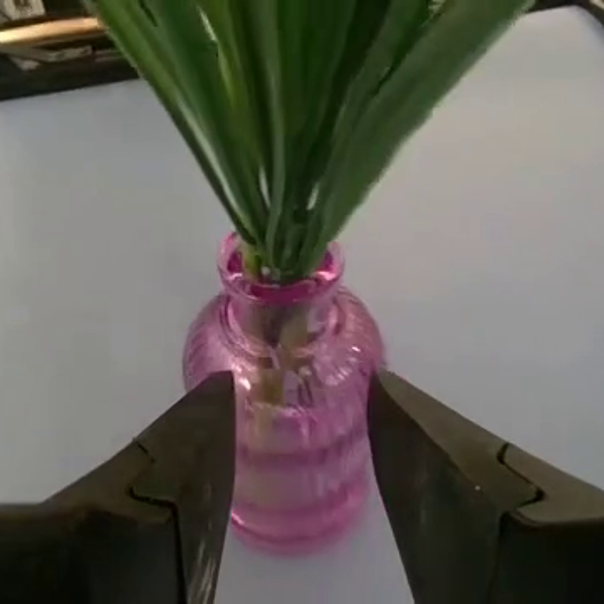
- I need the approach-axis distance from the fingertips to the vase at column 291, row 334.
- Moving straight along its axis, the tool tip reaches the level of the vase at column 291, row 334 after 1.5 centimetres.
